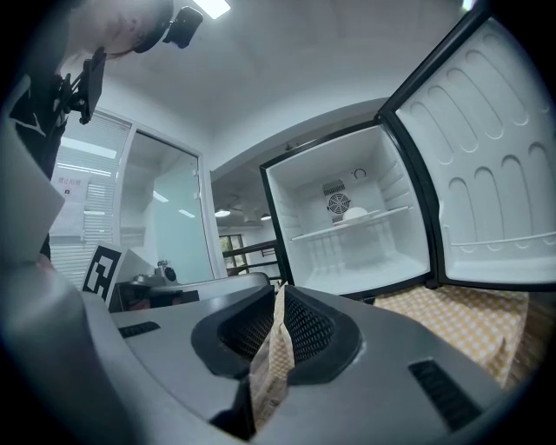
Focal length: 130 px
Pixel (336, 184) sits 51 cm from the camera.
The plate located at (358, 214) sits 36 cm from the camera.
Pixel (316, 218) sits 54 cm from the camera.
Pixel (261, 169) sits 42 cm from the camera.
